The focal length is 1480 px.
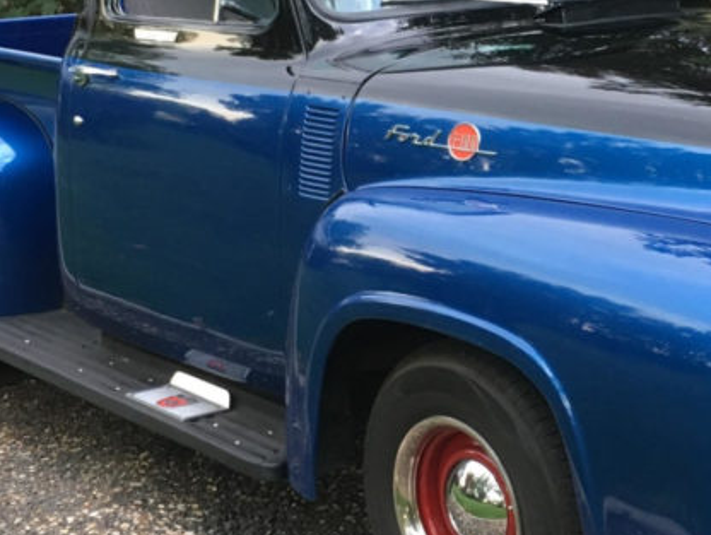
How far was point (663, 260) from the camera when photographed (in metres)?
2.81

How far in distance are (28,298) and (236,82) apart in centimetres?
141

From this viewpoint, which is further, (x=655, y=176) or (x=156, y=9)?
(x=156, y=9)

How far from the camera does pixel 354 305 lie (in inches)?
131

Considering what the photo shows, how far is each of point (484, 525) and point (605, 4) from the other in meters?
1.52

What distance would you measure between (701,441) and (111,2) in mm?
2592

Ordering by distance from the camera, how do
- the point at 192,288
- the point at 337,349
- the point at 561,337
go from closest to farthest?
1. the point at 561,337
2. the point at 337,349
3. the point at 192,288

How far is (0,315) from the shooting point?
497cm

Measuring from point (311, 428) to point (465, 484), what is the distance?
0.42 m

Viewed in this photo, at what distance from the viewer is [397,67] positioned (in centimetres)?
366

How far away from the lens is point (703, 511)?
8.76 feet

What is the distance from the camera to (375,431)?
3.50 metres

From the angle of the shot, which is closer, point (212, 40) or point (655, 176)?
point (655, 176)

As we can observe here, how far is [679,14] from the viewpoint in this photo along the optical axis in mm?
4141

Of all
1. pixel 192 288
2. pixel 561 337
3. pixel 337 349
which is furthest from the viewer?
pixel 192 288

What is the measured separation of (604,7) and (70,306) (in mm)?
1992

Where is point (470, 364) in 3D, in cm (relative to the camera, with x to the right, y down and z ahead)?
(25, 21, 317)

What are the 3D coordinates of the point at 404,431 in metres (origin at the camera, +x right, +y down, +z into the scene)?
(0.11, 0.37, 3.42)

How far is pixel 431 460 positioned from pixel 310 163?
82cm

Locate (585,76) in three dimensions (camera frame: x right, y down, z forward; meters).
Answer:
(0.53, -0.44, 3.39)

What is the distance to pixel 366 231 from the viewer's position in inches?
131

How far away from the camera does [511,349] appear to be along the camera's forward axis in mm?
2976
